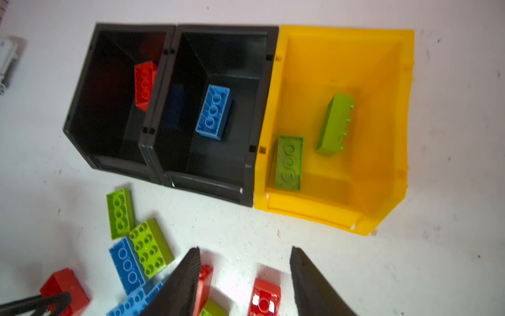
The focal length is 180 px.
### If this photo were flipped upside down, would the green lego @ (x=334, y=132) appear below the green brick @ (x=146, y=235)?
Yes.

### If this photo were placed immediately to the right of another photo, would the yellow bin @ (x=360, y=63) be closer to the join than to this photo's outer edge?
No.

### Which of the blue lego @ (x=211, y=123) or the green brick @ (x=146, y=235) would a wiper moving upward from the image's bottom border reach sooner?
The green brick.

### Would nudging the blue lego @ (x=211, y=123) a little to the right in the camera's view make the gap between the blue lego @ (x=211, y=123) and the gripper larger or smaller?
Smaller.

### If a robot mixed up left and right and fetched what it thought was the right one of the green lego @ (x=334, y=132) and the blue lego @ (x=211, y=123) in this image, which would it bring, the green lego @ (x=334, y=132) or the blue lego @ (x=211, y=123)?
The blue lego.

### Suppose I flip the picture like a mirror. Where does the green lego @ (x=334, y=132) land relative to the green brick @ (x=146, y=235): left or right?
Left.

